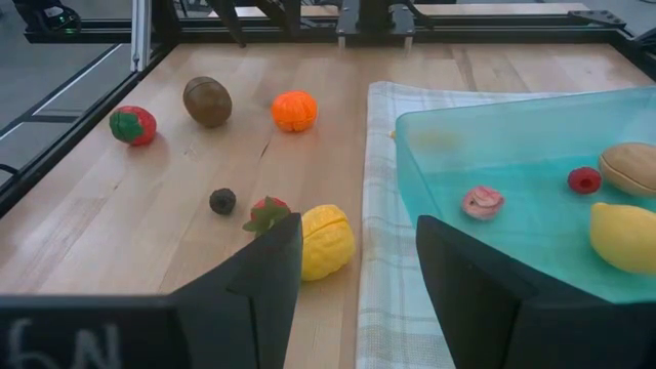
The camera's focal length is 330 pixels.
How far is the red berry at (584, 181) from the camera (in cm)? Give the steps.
True size ≈ 2.4 cm
Edges: (584, 166), (584, 194)
Size in the image = 194 - 166 = 28 px
Distance from the camera = focal length × true size / size in the image = 330 × 2.4 / 28 = 28.3 cm
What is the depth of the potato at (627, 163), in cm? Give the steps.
True size ≈ 4.3 cm
Edges: (627, 142), (627, 192)
Size in the image = 192 - 142 = 50 px
Distance from the camera = focal length × true size / size in the image = 330 × 4.3 / 50 = 28.4 cm
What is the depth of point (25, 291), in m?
0.25
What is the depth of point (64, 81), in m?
2.26
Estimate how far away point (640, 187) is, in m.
0.27
